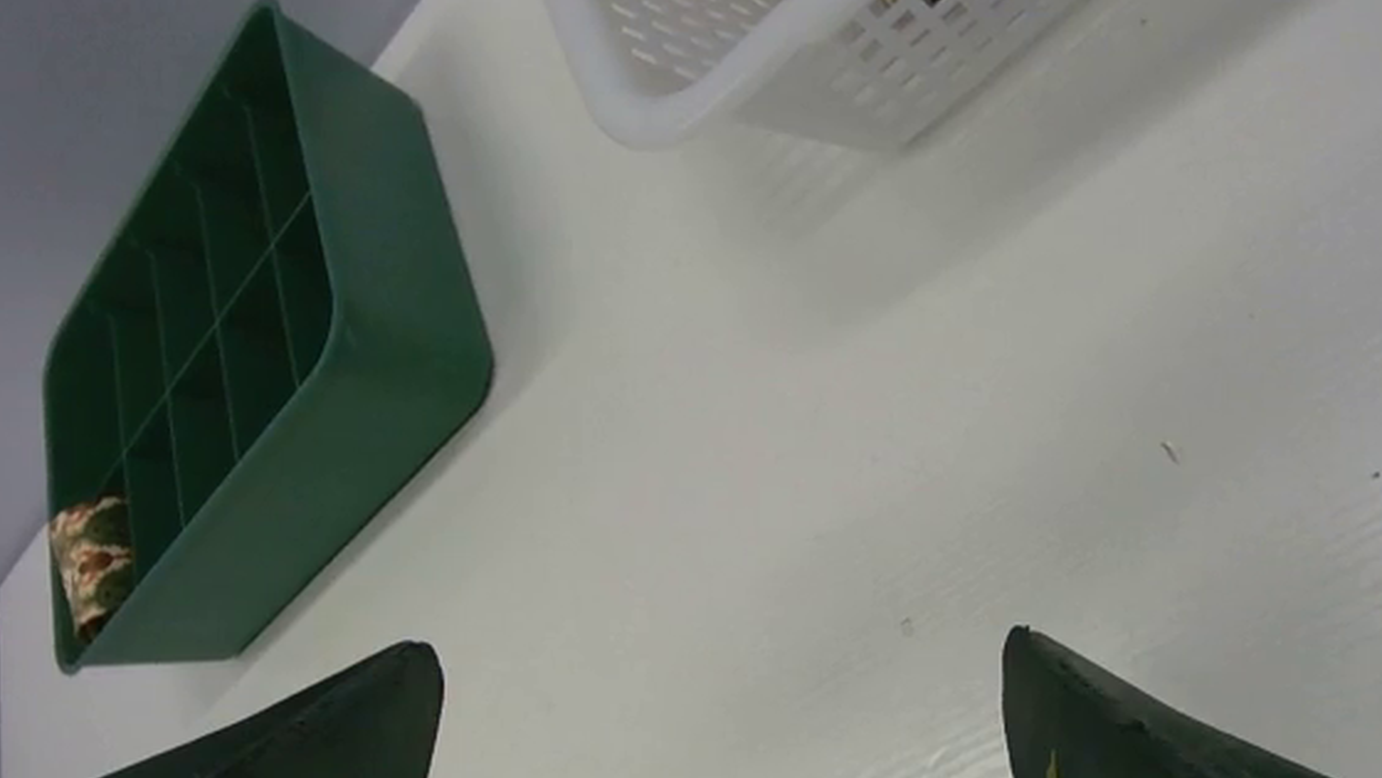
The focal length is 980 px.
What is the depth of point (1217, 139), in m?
0.259
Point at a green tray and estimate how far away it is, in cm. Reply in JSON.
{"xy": [267, 351], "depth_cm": 49.6}
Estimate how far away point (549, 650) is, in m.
0.395
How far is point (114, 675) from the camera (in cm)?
67.5
